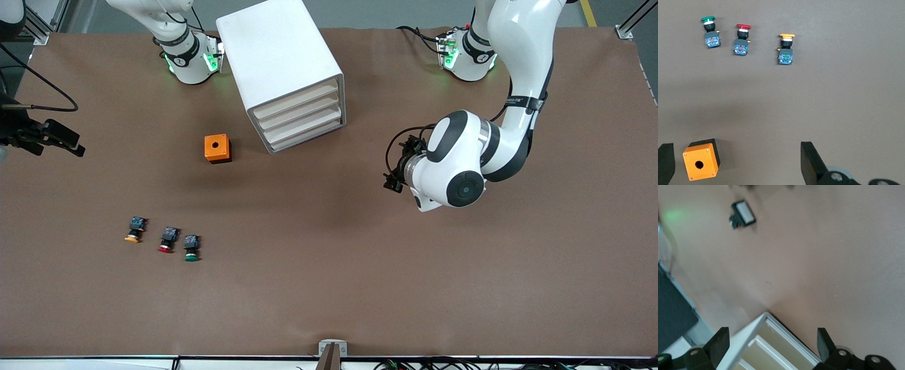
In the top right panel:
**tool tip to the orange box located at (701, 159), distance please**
43.7 centimeters.

